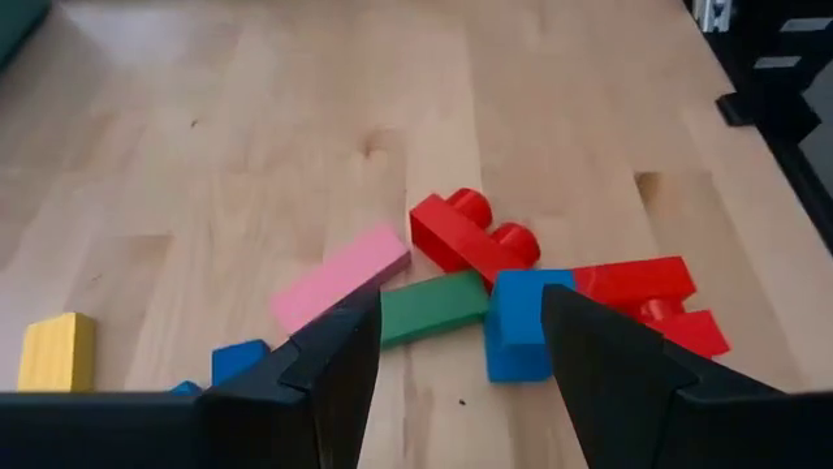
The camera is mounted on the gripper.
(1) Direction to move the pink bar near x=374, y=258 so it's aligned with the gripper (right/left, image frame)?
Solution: right
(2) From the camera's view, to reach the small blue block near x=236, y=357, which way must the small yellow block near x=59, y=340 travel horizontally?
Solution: right
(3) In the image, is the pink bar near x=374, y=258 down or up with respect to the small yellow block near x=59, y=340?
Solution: up
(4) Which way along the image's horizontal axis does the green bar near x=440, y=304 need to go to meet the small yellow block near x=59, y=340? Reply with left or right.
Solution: left
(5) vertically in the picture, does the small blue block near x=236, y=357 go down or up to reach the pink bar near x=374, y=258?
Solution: up
